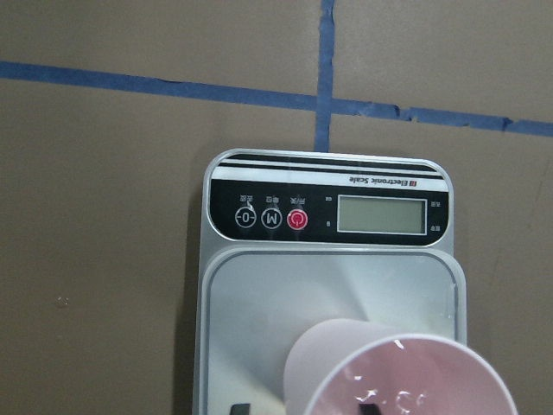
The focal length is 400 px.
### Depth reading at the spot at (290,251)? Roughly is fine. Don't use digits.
Two hundred thirteen millimetres

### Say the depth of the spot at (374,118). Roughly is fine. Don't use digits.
Two hundred sixty-one millimetres

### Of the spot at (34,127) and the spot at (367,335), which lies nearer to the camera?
The spot at (367,335)

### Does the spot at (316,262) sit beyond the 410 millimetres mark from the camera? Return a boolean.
False

